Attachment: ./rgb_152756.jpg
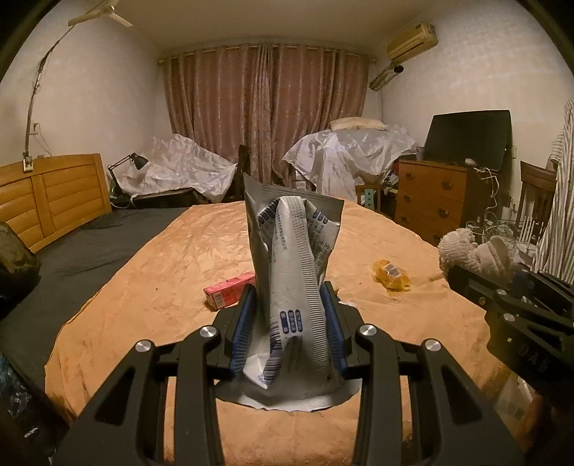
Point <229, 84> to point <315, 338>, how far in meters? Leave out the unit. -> 2.93
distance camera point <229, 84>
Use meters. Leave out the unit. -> 2.17
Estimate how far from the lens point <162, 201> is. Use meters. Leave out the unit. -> 1.59
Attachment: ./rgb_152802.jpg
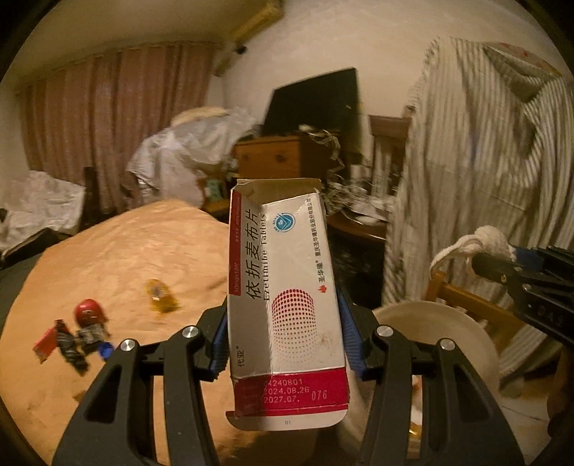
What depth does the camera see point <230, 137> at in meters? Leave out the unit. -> 1.94
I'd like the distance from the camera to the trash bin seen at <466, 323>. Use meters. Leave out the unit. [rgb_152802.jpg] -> 0.27
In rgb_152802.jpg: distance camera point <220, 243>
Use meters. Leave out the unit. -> 0.65
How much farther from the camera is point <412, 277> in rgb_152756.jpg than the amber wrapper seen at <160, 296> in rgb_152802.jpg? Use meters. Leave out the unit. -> 0.11
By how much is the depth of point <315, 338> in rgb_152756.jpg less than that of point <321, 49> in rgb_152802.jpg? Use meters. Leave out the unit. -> 1.15
